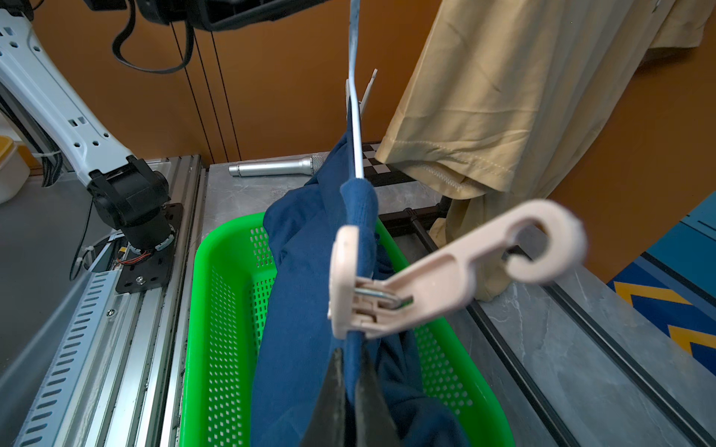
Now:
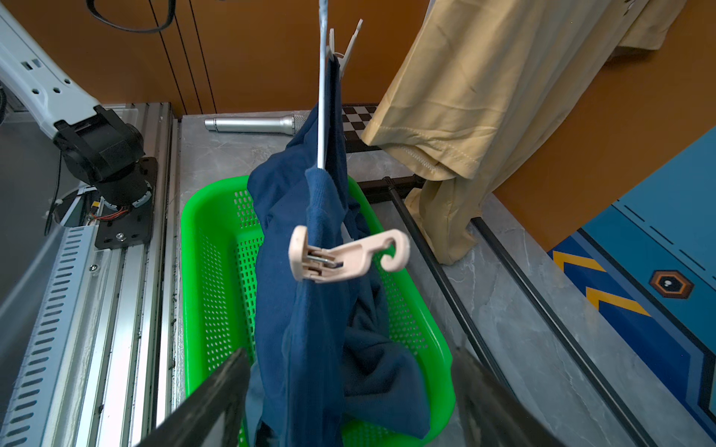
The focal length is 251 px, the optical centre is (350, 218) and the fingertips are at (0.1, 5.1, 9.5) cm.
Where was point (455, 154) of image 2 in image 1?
[483, 165]
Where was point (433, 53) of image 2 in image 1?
[447, 54]
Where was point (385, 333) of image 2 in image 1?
[418, 385]
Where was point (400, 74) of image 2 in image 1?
[412, 81]
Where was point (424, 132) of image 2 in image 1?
[445, 145]
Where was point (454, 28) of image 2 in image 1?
[467, 24]
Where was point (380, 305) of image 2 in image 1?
[409, 350]
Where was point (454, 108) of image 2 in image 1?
[477, 113]
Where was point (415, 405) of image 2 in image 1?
out of view
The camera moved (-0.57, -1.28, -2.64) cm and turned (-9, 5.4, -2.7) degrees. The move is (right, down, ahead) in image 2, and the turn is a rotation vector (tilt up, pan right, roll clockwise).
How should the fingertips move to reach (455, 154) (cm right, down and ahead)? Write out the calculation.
In image 1: (483, 165)
Lens distortion: small
Without the rotation = (483, 165) rotated by (9, -5.4, 2.7) degrees = (462, 131)
Shift in y = 131 - 154 = -23 px
Pixels from centre = 131 - 218 = -87 px
Depth = (focal length * move down - pixels from centre * move ahead) / shift = (251 * (-1.28) - (-87) * (-2.64)) / (-23) = (-321.28 - 229.68) / (-23) = -550.96 / (-23) = 24.0 cm
Right of the camera ≈ 10.0 cm
Down from the camera ≈ -5.8 cm
Offset = (right, down, depth) - fingertips = (10.0, -5.8, 24.0) - (0.1, 5.1, 9.5) = (9.9, -10.9, 14.5) cm
If I closed now, would that point be between the fingertips? no
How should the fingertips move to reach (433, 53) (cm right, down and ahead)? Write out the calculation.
In image 1: (447, 54)
Lens distortion: small
Without the rotation = (447, 54) rotated by (9, -5.4, 2.7) degrees = (440, 3)
Shift in y = 3 - 53 = -50 px
Pixels from centre = 3 - 218 = -215 px
Depth = (focal length * move down - pixels from centre * move ahead) / shift = (251 * (-1.28) - (-215) * (-2.64)) / (-50) = (-321.28 - 567.6) / (-50) = -888.88 / (-50) = 17.8 cm
Right of the camera ≈ 5.9 cm
Down from the camera ≈ -10.9 cm
Offset = (right, down, depth) - fingertips = (5.9, -10.9, 17.8) - (0.1, 5.1, 9.5) = (5.8, -16.0, 8.3) cm
If I closed now, would that point be between the fingertips? no
